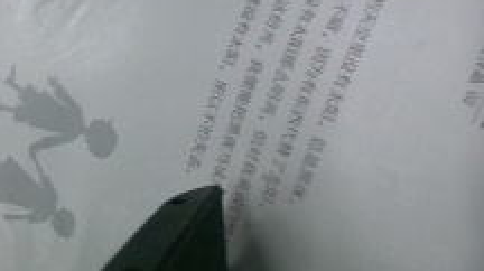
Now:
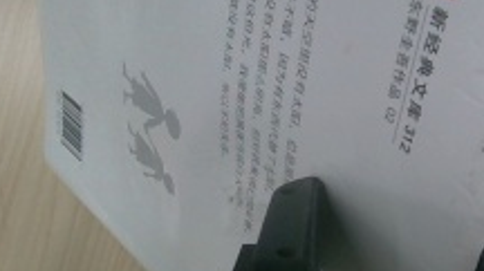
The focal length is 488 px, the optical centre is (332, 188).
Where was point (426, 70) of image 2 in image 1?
moved
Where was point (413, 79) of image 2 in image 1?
moved
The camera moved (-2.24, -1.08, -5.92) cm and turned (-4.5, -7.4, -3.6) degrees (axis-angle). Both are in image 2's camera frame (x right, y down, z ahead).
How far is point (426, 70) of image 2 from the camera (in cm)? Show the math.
In image 1: it moved, so can't triangulate
Depth by eye ~ 7.8 cm
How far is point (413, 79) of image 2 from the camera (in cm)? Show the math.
In image 1: it moved, so can't triangulate
Depth by eye ~ 8.0 cm
